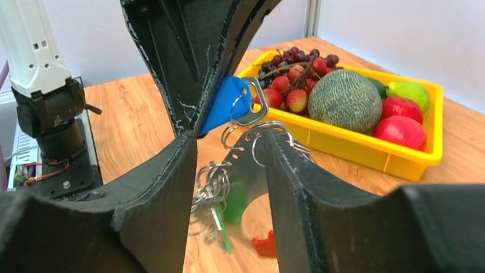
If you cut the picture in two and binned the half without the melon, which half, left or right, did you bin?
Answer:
Left.
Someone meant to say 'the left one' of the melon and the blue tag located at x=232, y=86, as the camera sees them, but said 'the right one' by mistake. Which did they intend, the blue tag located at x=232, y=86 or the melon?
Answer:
The blue tag.
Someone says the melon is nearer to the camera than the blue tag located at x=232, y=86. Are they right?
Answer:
No.
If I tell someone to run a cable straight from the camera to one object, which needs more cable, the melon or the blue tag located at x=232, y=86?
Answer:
The melon.
